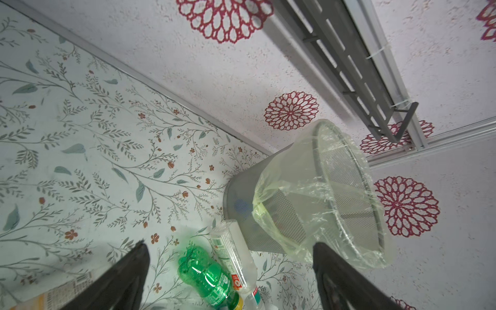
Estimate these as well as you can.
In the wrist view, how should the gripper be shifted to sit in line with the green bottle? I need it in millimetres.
left 58 mm and down 239 mm

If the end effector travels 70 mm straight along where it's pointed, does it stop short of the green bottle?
yes

